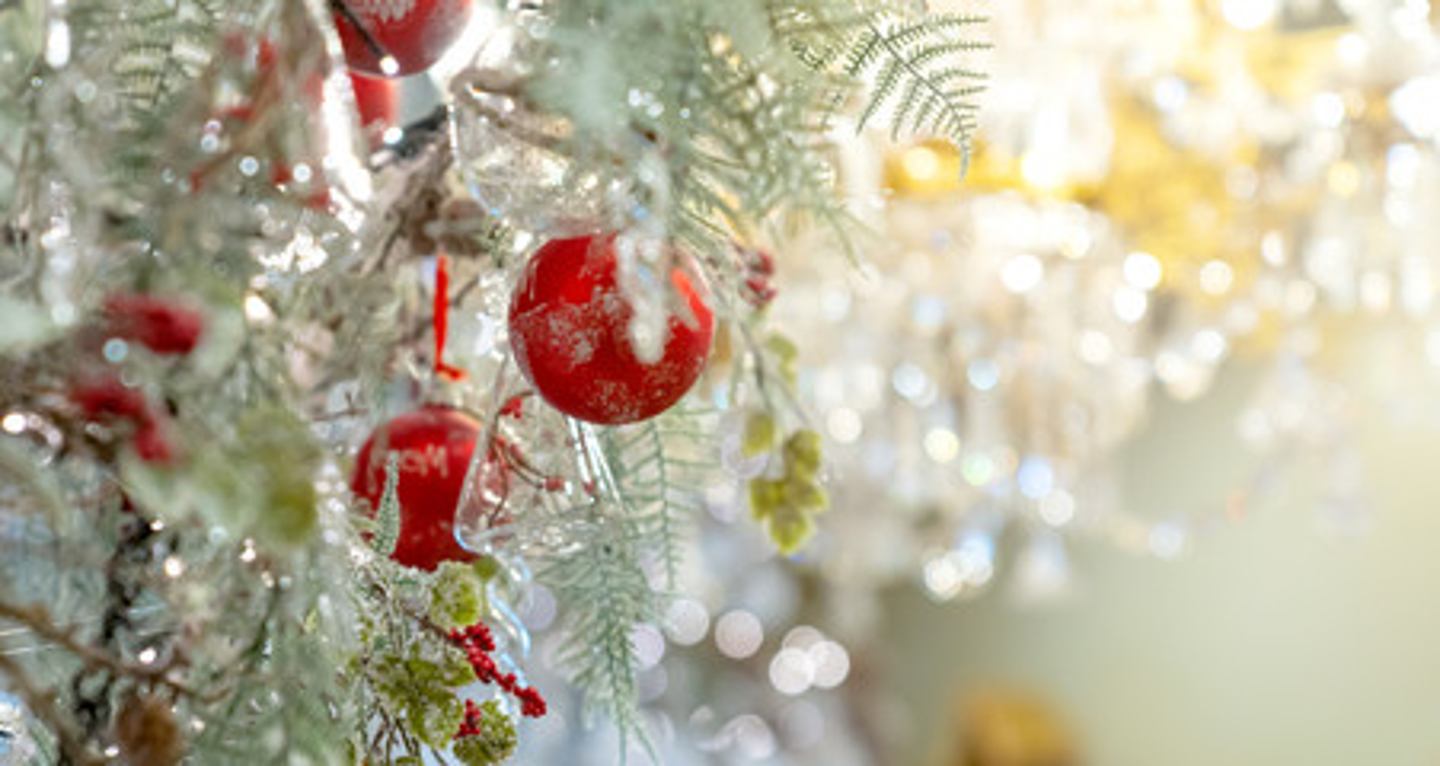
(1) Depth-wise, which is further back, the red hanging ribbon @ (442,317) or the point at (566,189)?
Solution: red hanging ribbon @ (442,317)
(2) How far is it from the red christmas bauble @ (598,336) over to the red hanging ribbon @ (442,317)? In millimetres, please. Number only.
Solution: 134
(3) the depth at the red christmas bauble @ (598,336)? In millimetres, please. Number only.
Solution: 939
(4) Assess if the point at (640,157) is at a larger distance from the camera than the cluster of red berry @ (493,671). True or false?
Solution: False.
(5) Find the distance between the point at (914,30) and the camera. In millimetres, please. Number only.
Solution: 879
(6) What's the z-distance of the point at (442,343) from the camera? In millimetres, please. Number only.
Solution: 1058
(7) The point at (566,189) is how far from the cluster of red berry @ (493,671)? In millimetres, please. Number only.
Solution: 203
